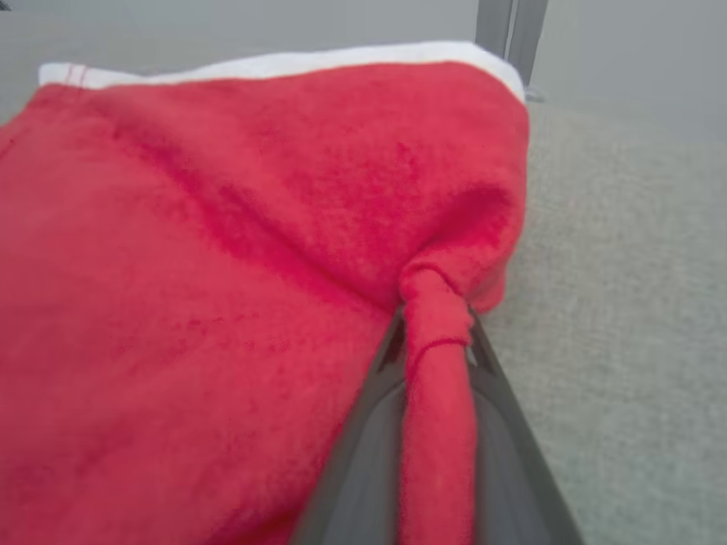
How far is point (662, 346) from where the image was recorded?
11.0 centimetres

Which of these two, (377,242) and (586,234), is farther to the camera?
(586,234)

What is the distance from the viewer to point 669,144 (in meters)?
0.188

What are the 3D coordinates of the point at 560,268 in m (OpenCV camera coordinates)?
(0.068, -0.001, 0.132)

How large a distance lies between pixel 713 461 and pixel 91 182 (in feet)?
0.606

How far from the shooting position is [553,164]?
17.4 centimetres

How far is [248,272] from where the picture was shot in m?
0.114

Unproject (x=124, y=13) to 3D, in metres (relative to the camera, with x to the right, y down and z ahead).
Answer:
(-0.396, -0.432, 0.718)

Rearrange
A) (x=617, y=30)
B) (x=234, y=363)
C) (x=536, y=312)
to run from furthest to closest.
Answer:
1. (x=617, y=30)
2. (x=536, y=312)
3. (x=234, y=363)

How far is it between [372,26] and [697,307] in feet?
1.766

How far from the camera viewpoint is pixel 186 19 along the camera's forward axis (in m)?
0.667

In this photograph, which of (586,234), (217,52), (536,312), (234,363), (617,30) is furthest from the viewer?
(617,30)

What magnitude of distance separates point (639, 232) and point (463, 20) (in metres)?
0.434

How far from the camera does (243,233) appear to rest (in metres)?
0.117

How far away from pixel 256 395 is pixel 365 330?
29 mm

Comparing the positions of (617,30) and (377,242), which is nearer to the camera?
(377,242)

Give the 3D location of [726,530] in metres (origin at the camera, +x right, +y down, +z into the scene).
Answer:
(0.083, 0.060, 0.079)

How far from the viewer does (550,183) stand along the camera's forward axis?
16.4 cm

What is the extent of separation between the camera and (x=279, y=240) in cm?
11.4

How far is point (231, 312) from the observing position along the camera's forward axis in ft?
0.352

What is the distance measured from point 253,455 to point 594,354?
9.4 centimetres

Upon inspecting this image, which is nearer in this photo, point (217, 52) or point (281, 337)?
point (281, 337)
